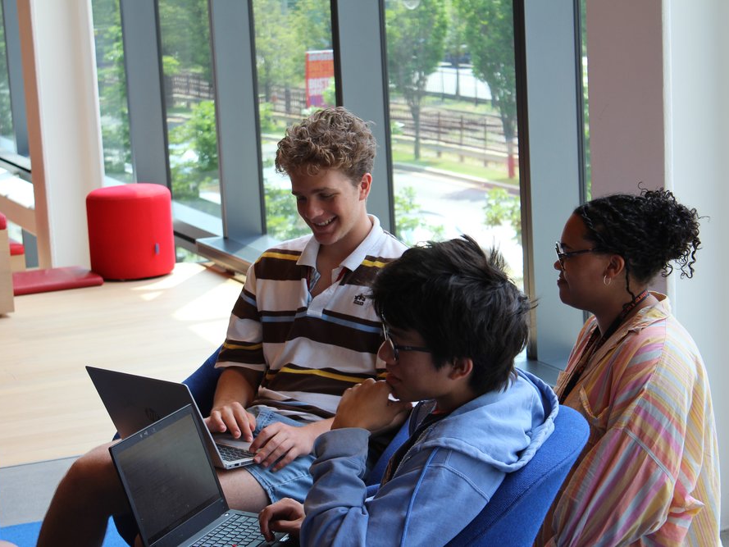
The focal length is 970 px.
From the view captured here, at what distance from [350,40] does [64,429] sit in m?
2.62

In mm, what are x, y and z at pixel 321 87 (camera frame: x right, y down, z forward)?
(-291, -1249, 6496)

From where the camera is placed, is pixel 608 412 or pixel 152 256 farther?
pixel 152 256

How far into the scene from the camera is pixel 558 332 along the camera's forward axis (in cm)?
424

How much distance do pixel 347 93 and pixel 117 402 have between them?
348 centimetres

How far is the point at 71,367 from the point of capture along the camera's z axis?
17.2 feet

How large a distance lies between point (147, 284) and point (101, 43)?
3.60 meters

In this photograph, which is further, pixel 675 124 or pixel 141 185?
pixel 141 185

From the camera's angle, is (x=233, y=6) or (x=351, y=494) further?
(x=233, y=6)

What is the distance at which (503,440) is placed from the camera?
1636 millimetres

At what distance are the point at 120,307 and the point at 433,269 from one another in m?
5.17

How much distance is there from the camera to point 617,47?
2.87 meters

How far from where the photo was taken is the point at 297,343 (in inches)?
100

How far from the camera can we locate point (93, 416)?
177 inches

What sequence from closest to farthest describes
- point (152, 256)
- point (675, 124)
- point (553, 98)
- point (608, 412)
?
point (608, 412)
point (675, 124)
point (553, 98)
point (152, 256)

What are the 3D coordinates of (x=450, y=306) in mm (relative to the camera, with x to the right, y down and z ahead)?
(146, 56, 1640)

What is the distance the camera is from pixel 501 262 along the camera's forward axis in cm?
174

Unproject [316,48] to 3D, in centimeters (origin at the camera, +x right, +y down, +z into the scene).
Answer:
(-32, -150, 646)

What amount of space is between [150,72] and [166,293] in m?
3.27

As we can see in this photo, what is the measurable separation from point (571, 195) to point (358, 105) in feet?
6.08

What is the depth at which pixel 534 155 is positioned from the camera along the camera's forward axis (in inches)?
155

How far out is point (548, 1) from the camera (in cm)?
389

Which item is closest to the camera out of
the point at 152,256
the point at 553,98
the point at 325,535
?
the point at 325,535
